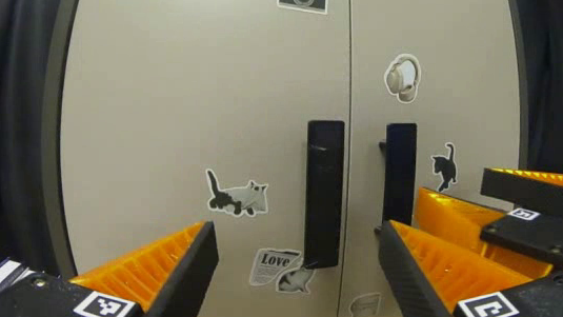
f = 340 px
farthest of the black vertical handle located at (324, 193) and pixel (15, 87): pixel (15, 87)
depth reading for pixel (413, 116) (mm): 318
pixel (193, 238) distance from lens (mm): 156
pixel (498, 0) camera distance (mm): 330
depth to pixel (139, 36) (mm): 247
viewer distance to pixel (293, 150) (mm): 293
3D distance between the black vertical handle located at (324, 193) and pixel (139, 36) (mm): 212
